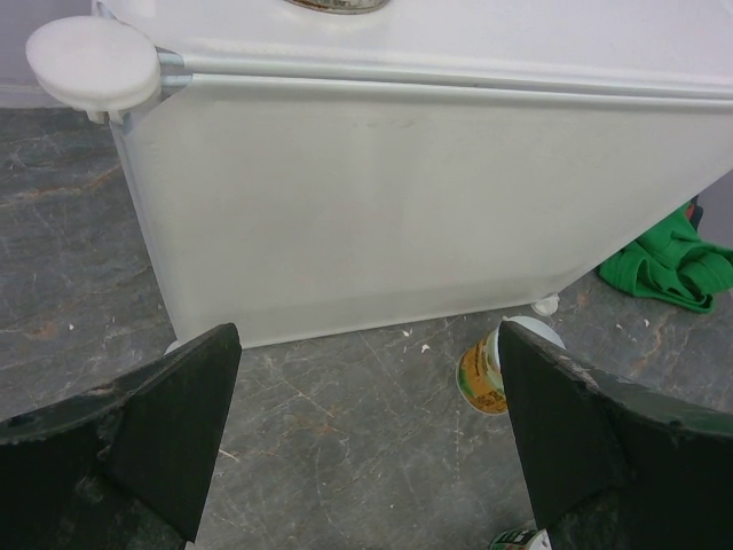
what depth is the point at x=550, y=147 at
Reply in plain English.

Roughly 24.6cm.

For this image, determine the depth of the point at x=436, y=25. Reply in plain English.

Estimated at 21.2cm.

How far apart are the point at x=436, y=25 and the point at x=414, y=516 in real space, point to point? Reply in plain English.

~37.5cm

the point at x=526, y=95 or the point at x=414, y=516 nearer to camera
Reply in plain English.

The point at x=526, y=95, by the look of it.

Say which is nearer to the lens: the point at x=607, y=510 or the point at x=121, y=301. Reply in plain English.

The nearer one is the point at x=607, y=510.

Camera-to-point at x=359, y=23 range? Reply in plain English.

Roughly 19.6cm.

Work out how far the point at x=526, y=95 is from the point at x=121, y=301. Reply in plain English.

Just about 38.0cm.

